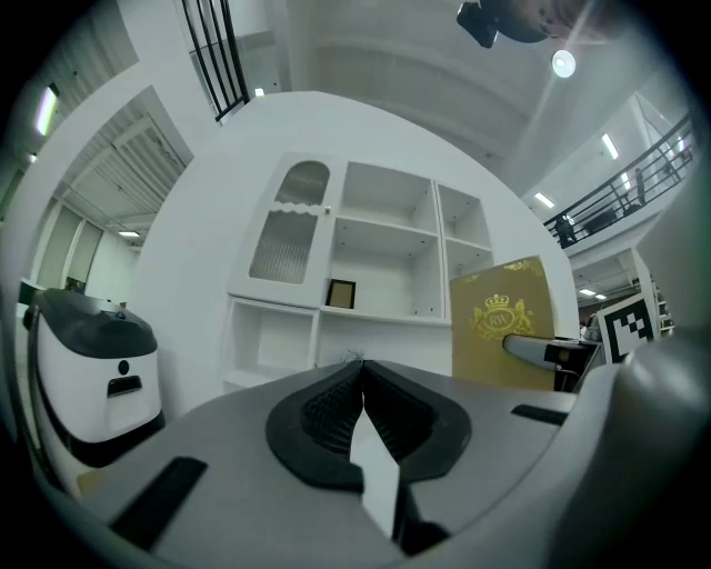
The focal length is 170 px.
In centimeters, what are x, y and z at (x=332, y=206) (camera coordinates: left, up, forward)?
(8.8, 26.6, 55.4)

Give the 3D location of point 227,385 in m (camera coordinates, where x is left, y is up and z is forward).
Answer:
(0.522, -0.414, 0.506)

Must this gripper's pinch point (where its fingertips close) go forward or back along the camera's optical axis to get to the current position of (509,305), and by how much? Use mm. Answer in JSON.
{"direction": "forward", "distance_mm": 73}

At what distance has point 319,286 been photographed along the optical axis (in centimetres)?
47.8

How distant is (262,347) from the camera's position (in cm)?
62.8

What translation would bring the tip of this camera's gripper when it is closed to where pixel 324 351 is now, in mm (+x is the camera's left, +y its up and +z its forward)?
(145, -239, 552)

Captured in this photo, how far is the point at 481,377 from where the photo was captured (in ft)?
0.64

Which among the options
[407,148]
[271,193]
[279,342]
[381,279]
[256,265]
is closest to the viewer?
[256,265]

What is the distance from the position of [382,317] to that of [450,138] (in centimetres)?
319.9

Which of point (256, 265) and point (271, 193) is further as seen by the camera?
point (271, 193)

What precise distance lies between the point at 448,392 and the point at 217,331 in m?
0.89

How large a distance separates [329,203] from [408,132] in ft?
4.53

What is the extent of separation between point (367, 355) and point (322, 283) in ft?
1.29

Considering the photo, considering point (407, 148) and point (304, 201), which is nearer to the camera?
point (304, 201)

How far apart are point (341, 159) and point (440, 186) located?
470 mm

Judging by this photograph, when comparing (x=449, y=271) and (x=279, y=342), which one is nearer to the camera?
(x=279, y=342)

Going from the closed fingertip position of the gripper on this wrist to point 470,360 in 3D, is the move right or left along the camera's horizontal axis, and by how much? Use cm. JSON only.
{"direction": "right", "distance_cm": 16.6}

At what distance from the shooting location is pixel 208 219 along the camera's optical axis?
73.5 centimetres

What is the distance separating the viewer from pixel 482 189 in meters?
1.10

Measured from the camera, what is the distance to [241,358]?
511 mm

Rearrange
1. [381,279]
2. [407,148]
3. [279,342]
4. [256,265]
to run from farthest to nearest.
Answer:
[407,148], [381,279], [279,342], [256,265]

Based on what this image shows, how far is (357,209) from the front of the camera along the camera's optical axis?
84.4cm

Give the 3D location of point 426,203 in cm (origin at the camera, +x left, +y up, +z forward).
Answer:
(-32.1, 36.7, 71.5)

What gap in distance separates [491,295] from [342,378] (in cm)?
24.2

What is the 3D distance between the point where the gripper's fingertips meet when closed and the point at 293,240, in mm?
491

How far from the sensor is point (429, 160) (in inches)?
42.90

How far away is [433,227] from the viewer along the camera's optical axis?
0.63 m
